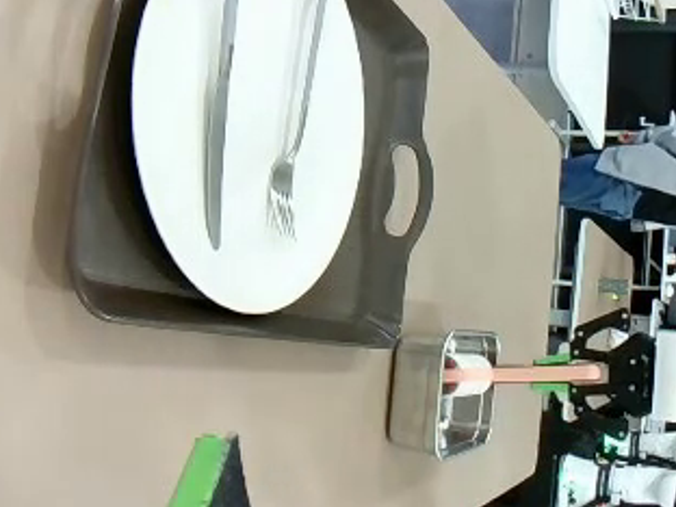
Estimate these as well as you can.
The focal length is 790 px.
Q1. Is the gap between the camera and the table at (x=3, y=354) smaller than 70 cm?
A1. yes

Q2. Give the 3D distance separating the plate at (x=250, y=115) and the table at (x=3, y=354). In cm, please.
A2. 22.2 cm

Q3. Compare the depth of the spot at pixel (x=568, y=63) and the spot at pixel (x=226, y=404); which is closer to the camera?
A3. the spot at pixel (x=226, y=404)

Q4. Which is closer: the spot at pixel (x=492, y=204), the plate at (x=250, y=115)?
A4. the plate at (x=250, y=115)

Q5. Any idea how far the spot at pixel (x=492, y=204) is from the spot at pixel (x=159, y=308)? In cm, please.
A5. 63.9 cm

